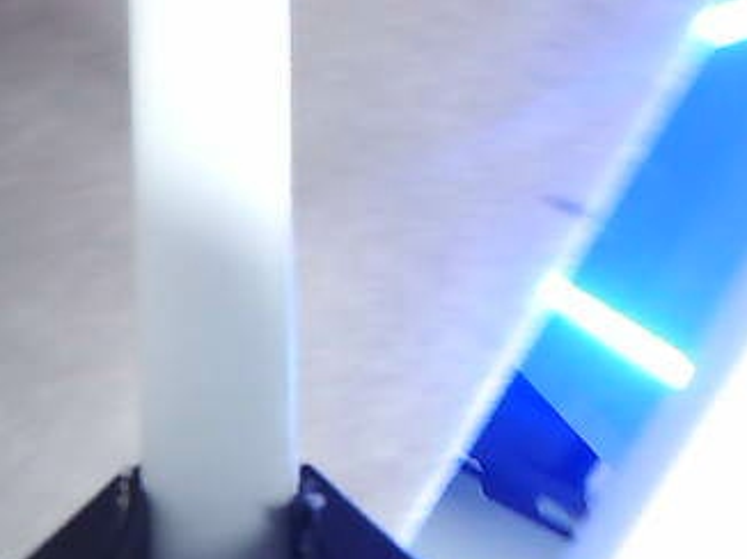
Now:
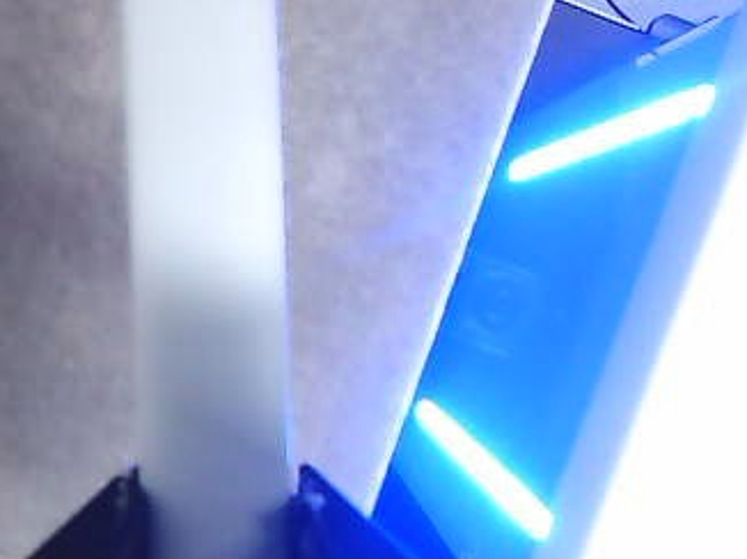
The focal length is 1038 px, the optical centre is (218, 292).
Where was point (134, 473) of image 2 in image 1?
on the gripper
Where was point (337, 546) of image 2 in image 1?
on the gripper
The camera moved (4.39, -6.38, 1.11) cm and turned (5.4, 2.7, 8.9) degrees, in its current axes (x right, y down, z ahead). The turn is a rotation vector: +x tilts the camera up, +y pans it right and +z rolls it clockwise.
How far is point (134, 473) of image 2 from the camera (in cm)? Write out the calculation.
Same point in image 1: it moves with the camera, so can't triangulate
Depth by eye ≈ 12.6 cm
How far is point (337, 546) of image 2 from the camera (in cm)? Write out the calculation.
Same point in image 1: it moves with the camera, so can't triangulate
Depth by eye ≈ 10.6 cm
